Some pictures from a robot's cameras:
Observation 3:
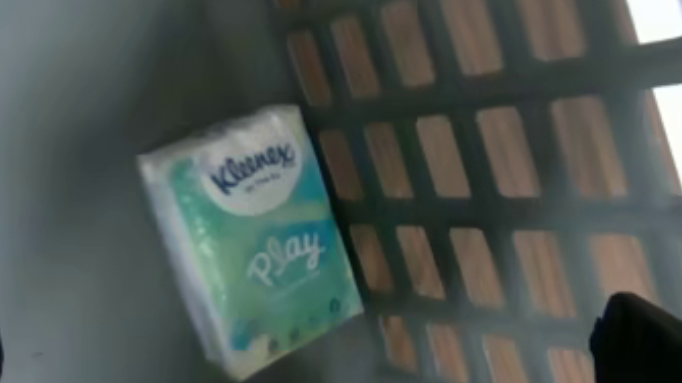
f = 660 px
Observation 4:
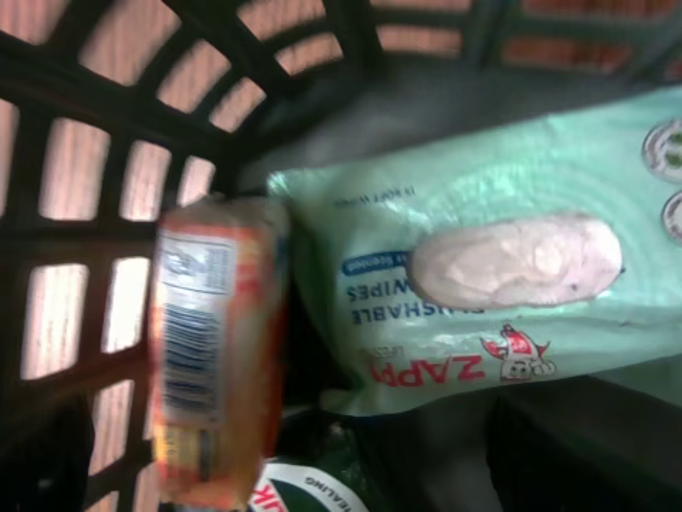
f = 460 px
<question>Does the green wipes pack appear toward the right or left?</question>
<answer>Right</answer>
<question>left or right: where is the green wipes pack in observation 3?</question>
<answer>Left</answer>
